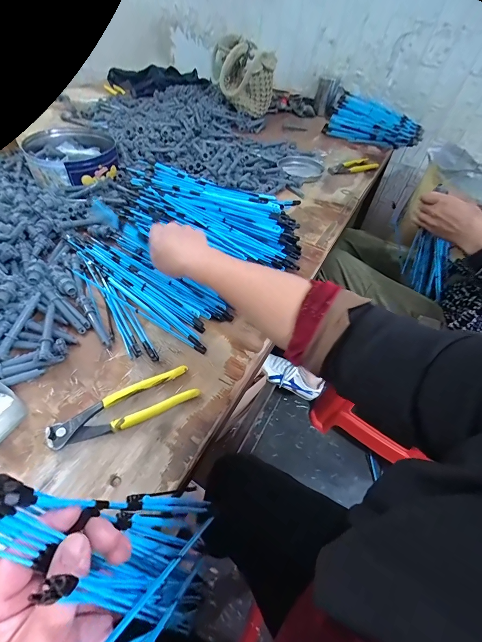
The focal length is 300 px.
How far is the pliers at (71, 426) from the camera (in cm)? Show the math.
Edge pixels: (46, 442), (187, 367)
Real size across the view ≈ 18.7 cm
Size in pixels = √((187 − 46)² + (442 − 367)²) = 160 px
Distance = focal length × real size / size in pixels = 300 × 18.7 / 160 = 35.1 cm
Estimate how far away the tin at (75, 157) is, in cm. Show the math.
Edge pixels: (24, 159), (118, 152)
Real size across the view ≈ 22.2 cm
Size in pixels = √((118 − 24)² + (159 − 152)²) = 94 px
Distance = focal length × real size / size in pixels = 300 × 22.2 / 94 = 70.9 cm
